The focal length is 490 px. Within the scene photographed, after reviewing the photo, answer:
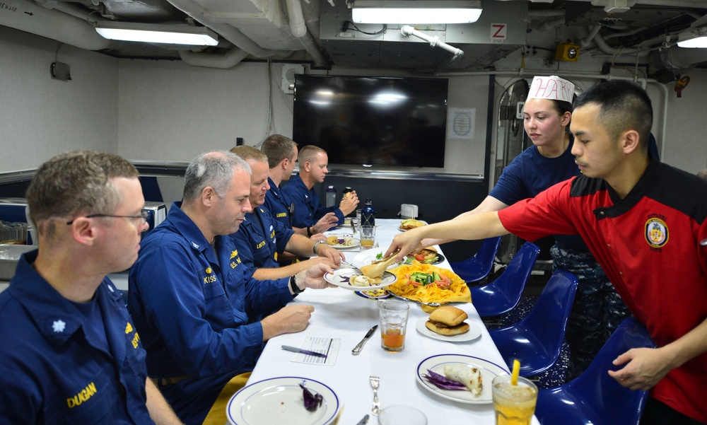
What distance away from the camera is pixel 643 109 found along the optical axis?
1676mm

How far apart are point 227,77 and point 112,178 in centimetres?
549

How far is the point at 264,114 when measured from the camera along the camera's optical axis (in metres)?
6.40

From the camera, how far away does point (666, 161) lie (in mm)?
6320

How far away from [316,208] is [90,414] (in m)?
3.62

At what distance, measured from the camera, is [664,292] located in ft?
5.35

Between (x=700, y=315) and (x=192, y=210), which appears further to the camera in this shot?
(x=192, y=210)

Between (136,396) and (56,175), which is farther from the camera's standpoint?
(136,396)

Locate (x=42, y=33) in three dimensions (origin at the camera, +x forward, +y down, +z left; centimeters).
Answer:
(436, -161, 280)

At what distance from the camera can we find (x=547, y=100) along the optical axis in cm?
282

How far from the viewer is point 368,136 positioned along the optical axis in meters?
6.16

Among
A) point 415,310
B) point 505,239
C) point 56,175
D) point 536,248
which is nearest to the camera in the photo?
point 56,175

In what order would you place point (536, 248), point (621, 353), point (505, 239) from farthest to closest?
point (505, 239), point (536, 248), point (621, 353)

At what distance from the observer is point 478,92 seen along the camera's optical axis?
6.23 meters

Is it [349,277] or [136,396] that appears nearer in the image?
[136,396]

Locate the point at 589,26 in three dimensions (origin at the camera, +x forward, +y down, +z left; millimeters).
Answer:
(5777, -2213, -2806)

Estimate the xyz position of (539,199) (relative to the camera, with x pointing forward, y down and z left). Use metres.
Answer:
(2.17, -0.06, -0.83)

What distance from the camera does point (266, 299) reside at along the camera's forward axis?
235 cm

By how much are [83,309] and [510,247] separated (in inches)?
223

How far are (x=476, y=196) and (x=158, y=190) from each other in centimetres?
410

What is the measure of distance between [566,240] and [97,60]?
5.77 m

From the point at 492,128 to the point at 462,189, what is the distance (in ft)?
2.83

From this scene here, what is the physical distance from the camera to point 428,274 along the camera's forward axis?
2426 millimetres
